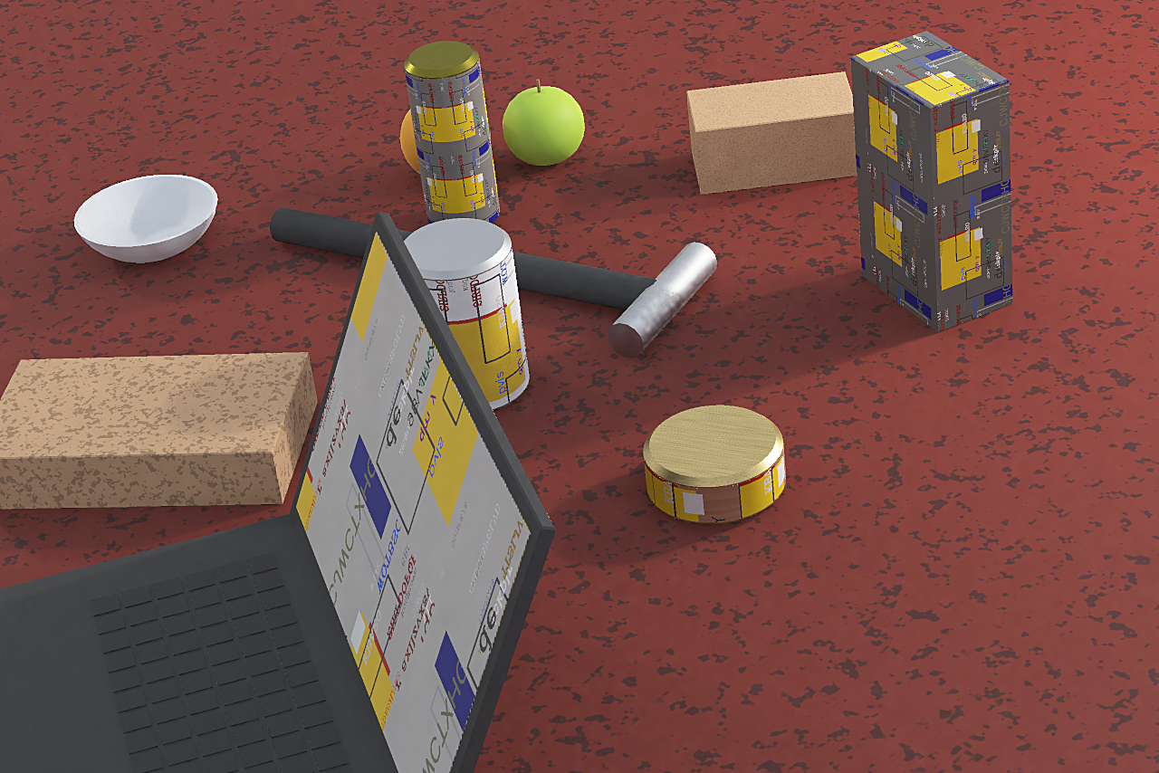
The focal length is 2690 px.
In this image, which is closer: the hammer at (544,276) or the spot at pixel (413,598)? the spot at pixel (413,598)
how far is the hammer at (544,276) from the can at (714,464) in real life about 0.9 feet
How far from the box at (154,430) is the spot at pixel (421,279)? about 0.9 feet
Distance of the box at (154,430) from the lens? about 5.5 feet
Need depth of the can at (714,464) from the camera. about 5.3 feet
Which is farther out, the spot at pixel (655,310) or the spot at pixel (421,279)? the spot at pixel (655,310)
